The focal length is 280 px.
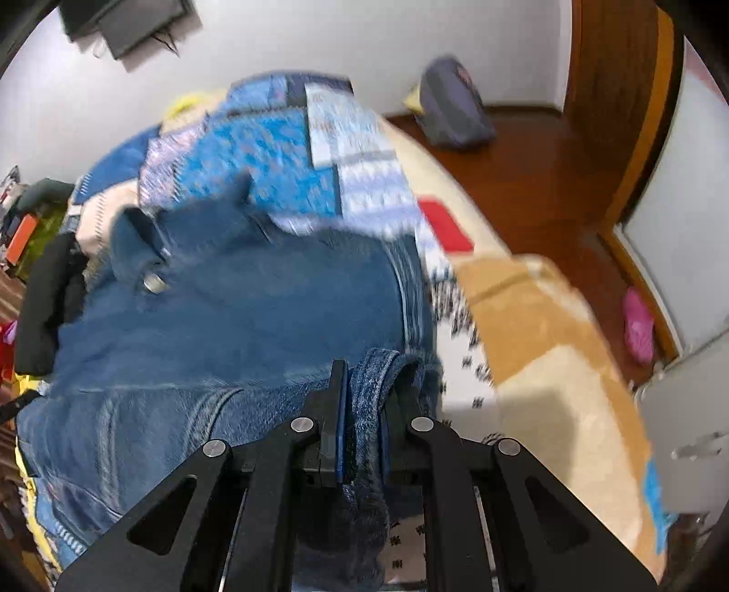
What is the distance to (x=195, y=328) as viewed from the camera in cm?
18.2

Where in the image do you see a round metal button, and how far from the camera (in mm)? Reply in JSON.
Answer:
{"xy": [154, 284], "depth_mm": 219}

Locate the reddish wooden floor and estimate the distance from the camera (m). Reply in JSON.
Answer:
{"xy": [537, 181], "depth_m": 0.913}

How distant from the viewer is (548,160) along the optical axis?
38.32 inches

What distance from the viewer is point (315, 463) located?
6.5 centimetres

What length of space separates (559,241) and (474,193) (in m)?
0.361

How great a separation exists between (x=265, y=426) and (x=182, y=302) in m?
0.141

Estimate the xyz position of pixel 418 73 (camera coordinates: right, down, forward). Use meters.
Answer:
(0.302, -1.112, 1.012)

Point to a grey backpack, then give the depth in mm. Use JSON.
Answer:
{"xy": [451, 109], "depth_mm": 961}

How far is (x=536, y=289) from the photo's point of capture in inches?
7.67

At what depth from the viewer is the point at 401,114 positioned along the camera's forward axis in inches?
47.53

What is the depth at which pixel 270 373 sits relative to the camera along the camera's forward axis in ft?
0.512

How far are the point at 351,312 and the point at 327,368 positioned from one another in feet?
0.125

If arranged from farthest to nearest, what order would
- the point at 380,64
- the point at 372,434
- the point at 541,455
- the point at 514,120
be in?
the point at 514,120
the point at 380,64
the point at 541,455
the point at 372,434

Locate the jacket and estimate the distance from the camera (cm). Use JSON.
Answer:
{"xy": [237, 328], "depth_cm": 18.0}

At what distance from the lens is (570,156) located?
3.208ft

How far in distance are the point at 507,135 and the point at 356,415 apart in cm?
156.4

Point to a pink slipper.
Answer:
[638,323]

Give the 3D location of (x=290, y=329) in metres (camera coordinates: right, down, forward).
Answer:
(-0.041, 0.018, 0.175)

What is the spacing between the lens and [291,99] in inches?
15.99

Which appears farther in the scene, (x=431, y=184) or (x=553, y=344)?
(x=431, y=184)

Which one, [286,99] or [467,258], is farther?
[286,99]
